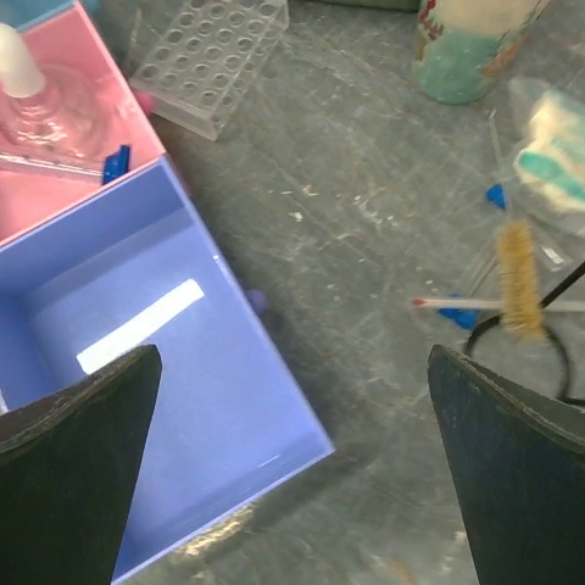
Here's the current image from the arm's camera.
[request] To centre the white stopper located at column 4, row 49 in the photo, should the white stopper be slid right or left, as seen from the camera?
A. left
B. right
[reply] B
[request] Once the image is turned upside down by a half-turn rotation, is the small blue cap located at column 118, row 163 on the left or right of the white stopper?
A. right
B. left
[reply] B
